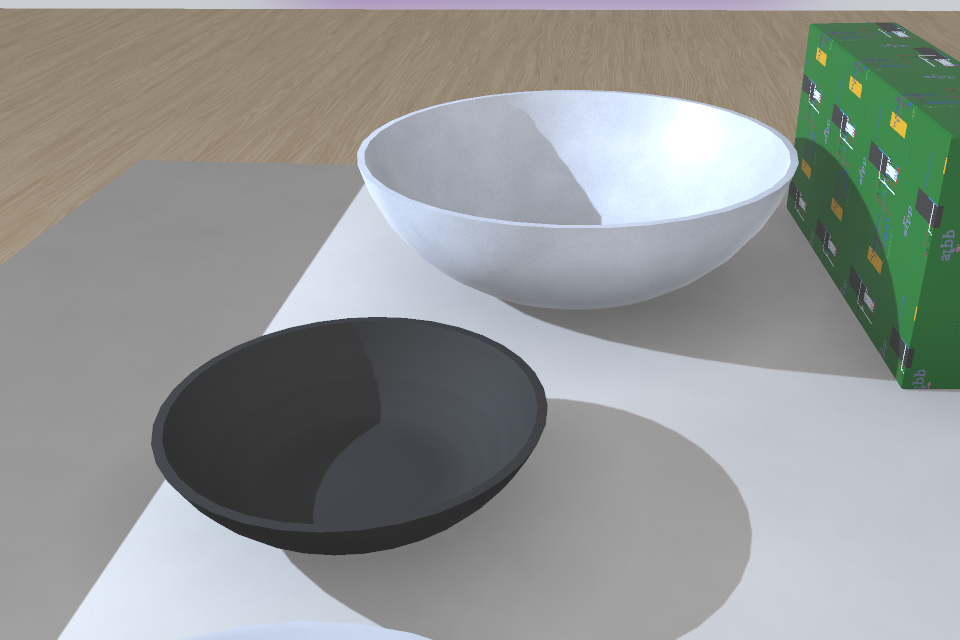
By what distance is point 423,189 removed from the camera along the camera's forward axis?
46.2cm

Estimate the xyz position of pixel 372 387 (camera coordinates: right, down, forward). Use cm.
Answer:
(-3.6, 2.3, 33.8)

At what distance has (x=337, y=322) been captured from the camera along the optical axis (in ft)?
1.12

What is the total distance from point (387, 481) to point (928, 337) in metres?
0.19

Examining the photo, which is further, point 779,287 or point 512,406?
point 779,287

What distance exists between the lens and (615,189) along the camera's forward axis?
48.9 cm

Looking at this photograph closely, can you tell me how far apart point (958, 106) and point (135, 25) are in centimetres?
469.6

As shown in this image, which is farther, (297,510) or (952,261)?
(952,261)

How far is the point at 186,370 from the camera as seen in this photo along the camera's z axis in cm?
37.3

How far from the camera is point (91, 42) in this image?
4.22 metres

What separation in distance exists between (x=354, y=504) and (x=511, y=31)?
13.616 feet

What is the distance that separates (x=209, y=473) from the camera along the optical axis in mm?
293

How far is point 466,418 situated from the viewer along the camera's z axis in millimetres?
322

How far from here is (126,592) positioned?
0.882 feet

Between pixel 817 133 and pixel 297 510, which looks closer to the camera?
pixel 297 510

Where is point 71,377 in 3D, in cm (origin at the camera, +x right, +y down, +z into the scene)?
(-15.0, 2.1, 37.1)

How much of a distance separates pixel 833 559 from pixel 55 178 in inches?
108.21
